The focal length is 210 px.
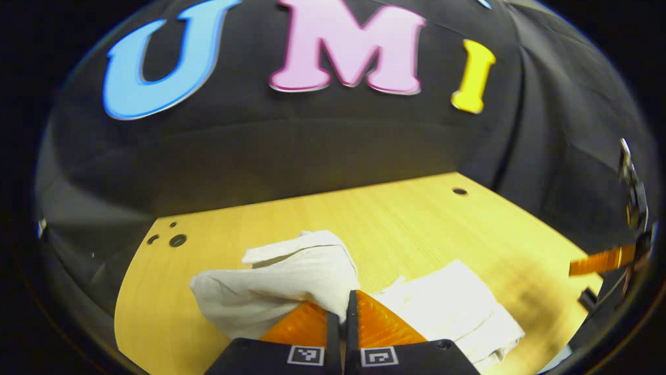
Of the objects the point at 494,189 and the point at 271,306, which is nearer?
the point at 271,306

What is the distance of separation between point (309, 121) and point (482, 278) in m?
0.51

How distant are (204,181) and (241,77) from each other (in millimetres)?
314

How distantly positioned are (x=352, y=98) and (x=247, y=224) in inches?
16.75

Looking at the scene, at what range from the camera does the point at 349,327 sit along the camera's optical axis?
3.15 inches

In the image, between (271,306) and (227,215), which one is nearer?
(271,306)

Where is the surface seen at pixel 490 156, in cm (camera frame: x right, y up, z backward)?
(67.8, 16.7, -71.5)

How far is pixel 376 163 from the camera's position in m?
0.57

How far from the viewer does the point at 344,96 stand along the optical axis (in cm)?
42.0

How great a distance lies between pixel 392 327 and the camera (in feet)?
0.25

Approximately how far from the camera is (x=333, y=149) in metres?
0.51

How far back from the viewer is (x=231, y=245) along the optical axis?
1.357ft

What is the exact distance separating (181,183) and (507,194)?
1.26 m

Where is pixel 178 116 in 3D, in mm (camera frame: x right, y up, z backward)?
(-334, 178, -334)

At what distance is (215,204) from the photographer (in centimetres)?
53.3

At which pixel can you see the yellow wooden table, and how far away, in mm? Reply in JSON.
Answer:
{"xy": [412, 221], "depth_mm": 473}

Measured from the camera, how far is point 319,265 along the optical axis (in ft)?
0.45
